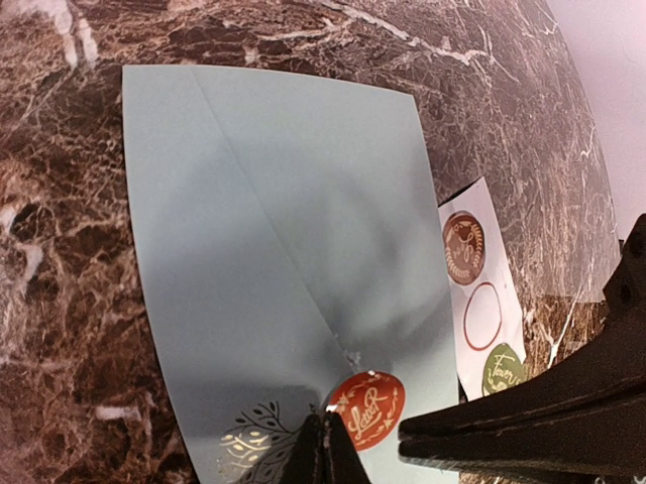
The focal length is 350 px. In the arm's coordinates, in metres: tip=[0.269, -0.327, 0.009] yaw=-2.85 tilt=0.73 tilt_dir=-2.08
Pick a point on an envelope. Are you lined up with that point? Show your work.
Envelope: pixel (286, 222)
Going straight down, the gripper lands at: (322, 426)
Offset right in the image: about -0.008 m
Offset up in the image: about 0.061 m
Image right, in the arm's axes = (cos(yaw), sin(yaw)) = (cos(-2.85), sin(-2.85)) = (-0.958, -0.287)
Image up, in the arm's axes = (-sin(yaw), cos(yaw)) = (0.287, -0.958)
Move = offset right * image right + offset up * image up = -0.008 * (-0.958, -0.287) + 0.061 * (0.287, -0.958) = (0.025, -0.056) m
New position = tip + move = (0.269, -0.327) + (0.025, -0.056) = (0.294, -0.383) m
Length of the move = sqrt(0.025^2 + (-0.056)^2) = 0.061 m
Lined up (within 0.02 m)? 0.061 >= 0.02, so no
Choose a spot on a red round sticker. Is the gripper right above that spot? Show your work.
Red round sticker: pixel (368, 402)
Going straight down, the gripper lands at: (322, 426)
Offset right in the image: about 0.016 m
Offset up in the image: about 0.005 m
Image right, in the arm's axes = (cos(yaw), sin(yaw)) = (cos(-2.85), sin(-2.85)) = (-0.958, -0.287)
Image up, in the arm's axes = (-sin(yaw), cos(yaw)) = (0.287, -0.958)
Move = offset right * image right + offset up * image up = 0.016 * (-0.958, -0.287) + 0.005 * (0.287, -0.958) = (-0.014, -0.009) m
New position = tip + move = (0.269, -0.327) + (-0.014, -0.009) = (0.255, -0.336) m
Length of the move = sqrt((-0.014)^2 + (-0.009)^2) = 0.017 m
Lined up (within 0.02 m)? 0.017 < 0.02, so yes
